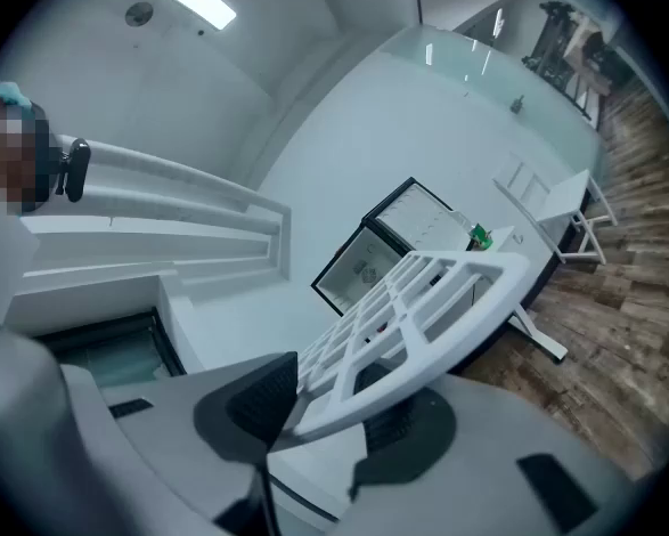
1. If I'm looking through this camera, how far away is the fridge at <399, 248>? (in centimeters) Format: JSON
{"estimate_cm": 68.7}
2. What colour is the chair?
The chair is white.
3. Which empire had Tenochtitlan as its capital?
The Aztec Empire
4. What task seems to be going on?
The gripper seems to be holding or moving a white rack in front of an open, fridge-like box.
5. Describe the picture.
A tilted wide-angle view shows a gripper at a white rack with square openings, with an open black-edged box, a white chair and a wood-look floor beyond.
